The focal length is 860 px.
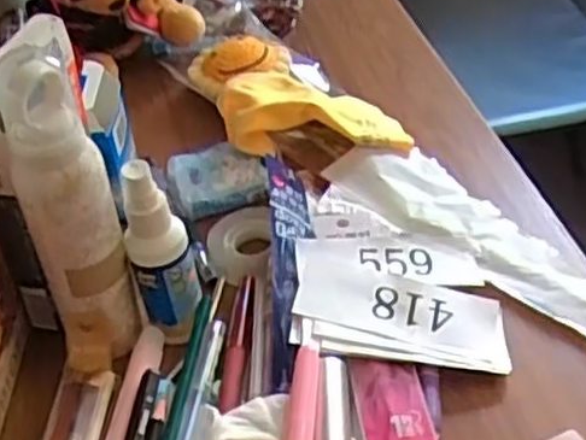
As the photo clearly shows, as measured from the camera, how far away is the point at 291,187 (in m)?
0.562

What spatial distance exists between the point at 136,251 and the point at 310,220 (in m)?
0.131

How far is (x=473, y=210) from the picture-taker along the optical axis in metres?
0.556

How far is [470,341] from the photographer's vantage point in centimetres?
46.1

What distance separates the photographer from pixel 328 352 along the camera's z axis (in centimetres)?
45.0

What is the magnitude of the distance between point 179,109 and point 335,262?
267mm

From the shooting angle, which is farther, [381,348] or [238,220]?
[238,220]

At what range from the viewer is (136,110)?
75.6 cm

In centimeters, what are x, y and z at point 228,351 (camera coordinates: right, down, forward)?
(-3.6, 7.2, 47.4)

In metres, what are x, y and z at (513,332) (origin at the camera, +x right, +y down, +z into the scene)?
(0.119, 0.061, 0.470)

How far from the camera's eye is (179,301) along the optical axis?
1.572 feet

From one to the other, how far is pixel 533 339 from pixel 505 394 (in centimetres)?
3.9

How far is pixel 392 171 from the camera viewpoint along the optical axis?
57.9 centimetres

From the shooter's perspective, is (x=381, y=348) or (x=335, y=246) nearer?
(x=381, y=348)

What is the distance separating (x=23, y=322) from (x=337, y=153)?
0.246 meters

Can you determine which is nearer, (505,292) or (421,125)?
(505,292)

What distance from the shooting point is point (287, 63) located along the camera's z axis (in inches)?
26.98

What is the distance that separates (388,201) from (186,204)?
0.451 ft

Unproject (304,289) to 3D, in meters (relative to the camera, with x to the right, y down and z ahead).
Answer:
(0.006, 0.038, 0.475)

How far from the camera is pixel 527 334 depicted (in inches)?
18.46

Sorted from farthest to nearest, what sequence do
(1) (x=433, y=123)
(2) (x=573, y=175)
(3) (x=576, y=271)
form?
(2) (x=573, y=175)
(1) (x=433, y=123)
(3) (x=576, y=271)

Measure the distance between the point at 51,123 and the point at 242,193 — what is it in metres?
0.211

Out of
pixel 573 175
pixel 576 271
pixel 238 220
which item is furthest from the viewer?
pixel 573 175
